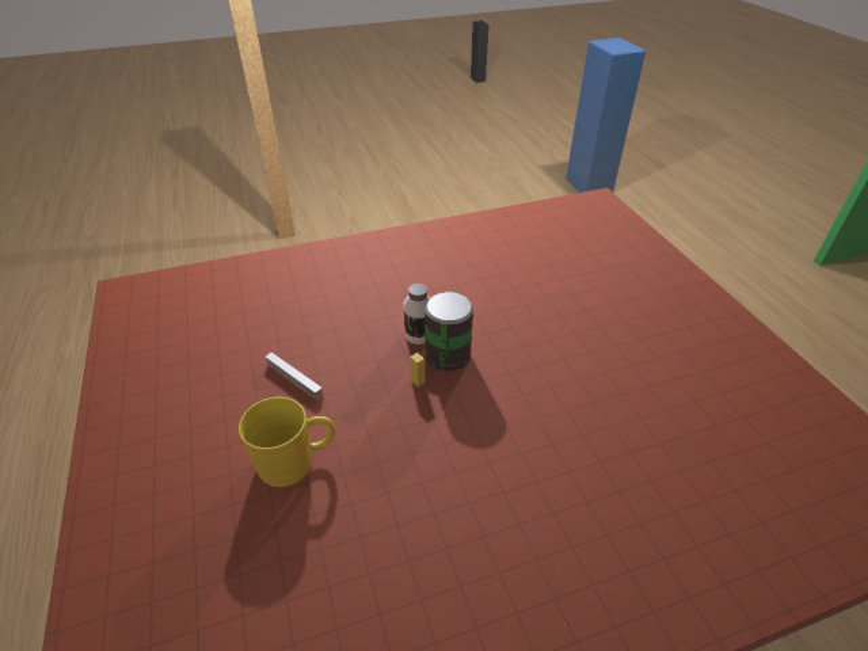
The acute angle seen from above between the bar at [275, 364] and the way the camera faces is 50 deg.
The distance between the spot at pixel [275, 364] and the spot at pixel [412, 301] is 23.8 centimetres.
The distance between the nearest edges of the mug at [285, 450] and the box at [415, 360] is 16.1 centimetres.
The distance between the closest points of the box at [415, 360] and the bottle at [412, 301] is 7.4 centimetres.
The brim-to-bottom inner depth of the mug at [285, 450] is 8.9 centimetres.
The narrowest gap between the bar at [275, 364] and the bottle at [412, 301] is 17.7 centimetres.
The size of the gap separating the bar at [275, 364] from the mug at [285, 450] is 7.6 centimetres.
